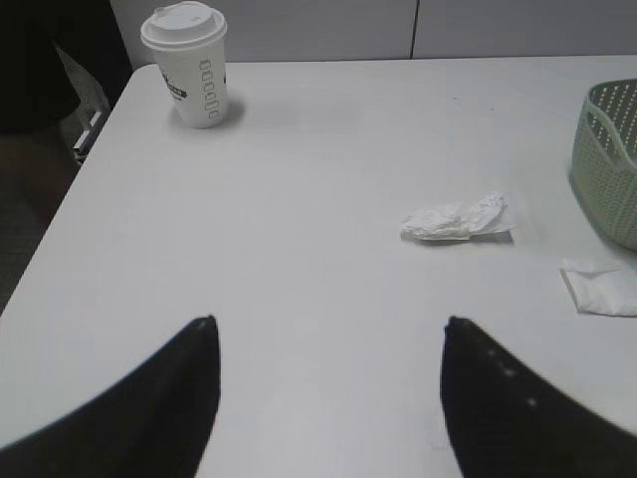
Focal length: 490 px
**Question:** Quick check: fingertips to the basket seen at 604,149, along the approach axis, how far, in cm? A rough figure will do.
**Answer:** 33 centimeters.

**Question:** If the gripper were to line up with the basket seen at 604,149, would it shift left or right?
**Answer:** Right.

